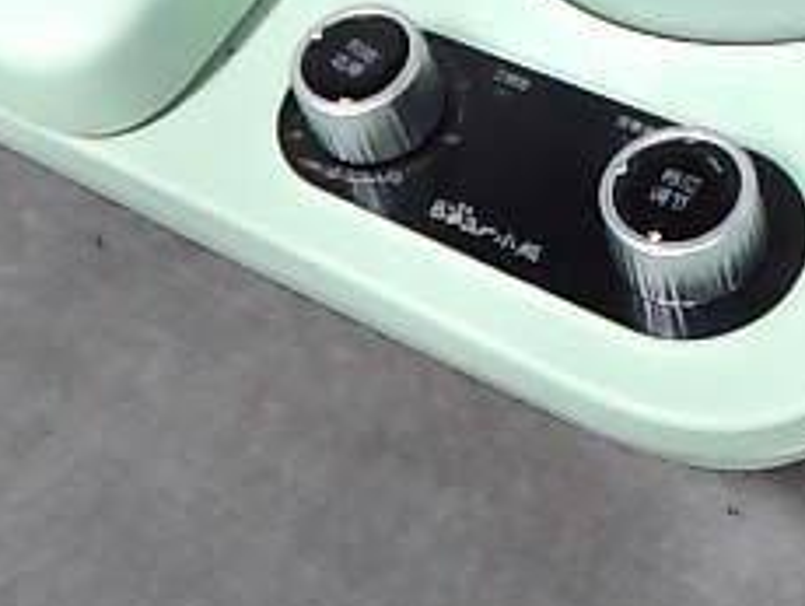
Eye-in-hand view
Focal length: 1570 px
Width across the knob at (x=369, y=85), please.
[a] 33 millimeters [b] 68 millimeters [c] 16 millimeters [d] 8 millimeters
Answer:
a
